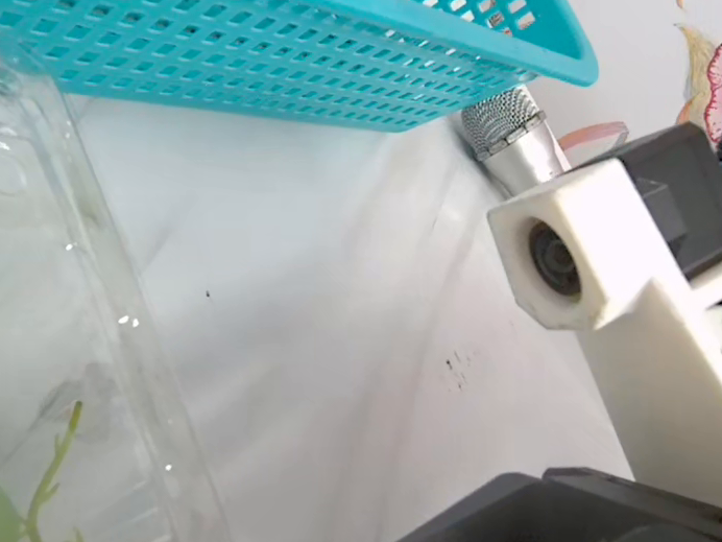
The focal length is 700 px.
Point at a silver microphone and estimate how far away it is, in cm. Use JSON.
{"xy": [505, 131], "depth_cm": 43.2}
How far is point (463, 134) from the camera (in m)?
0.460
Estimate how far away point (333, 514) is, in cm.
25.1
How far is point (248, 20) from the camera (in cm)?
22.6
